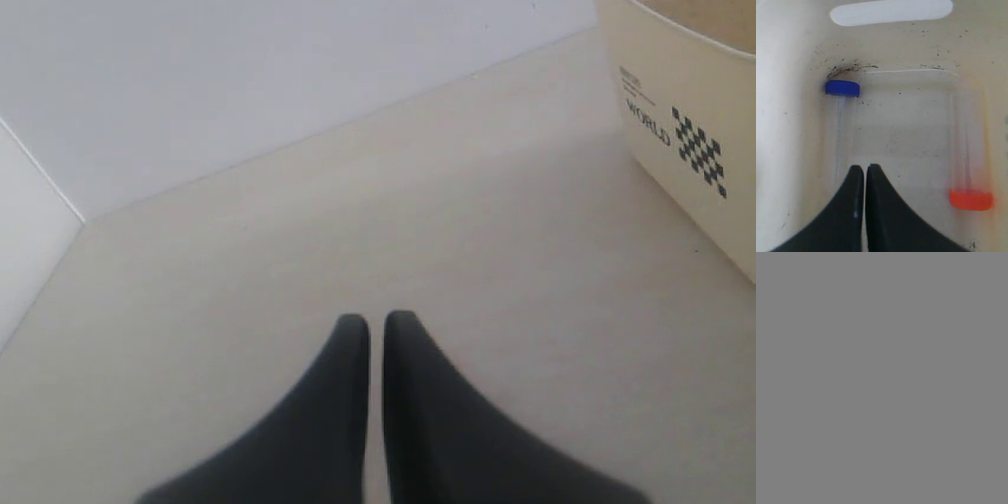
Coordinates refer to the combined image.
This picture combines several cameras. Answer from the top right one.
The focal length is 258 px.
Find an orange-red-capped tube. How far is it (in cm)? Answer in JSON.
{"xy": [970, 199], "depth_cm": 22.0}
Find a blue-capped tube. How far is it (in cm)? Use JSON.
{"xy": [841, 88], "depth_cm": 24.9}
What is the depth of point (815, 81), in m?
0.243
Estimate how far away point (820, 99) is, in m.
0.265
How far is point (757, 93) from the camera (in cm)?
16.7
